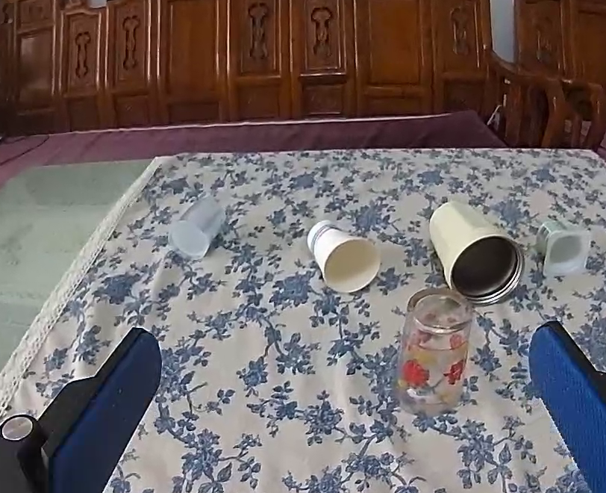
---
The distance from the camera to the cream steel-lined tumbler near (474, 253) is 51.5cm.
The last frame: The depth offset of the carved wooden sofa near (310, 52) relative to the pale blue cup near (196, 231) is 85.5cm.
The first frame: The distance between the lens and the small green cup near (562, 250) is 52.1cm.
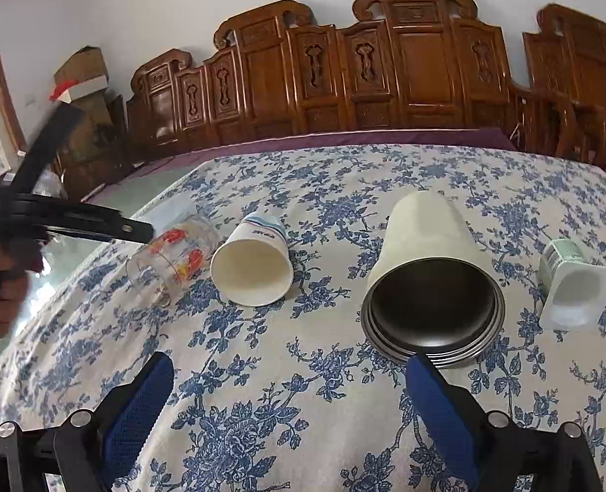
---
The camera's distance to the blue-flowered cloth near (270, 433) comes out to 16.8cm.
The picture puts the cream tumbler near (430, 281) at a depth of 19.4cm.
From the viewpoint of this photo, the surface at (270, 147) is 117.4cm away.
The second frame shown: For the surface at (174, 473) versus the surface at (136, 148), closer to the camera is the surface at (174, 473).
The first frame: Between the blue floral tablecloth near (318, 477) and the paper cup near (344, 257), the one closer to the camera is the blue floral tablecloth.
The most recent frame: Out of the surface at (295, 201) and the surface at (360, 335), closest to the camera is the surface at (360, 335).
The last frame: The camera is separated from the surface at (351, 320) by 23.9cm.
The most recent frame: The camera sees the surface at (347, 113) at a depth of 118.4cm.
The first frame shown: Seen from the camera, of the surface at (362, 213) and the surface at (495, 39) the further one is the surface at (495, 39).
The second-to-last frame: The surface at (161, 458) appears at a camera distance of 36.0cm.
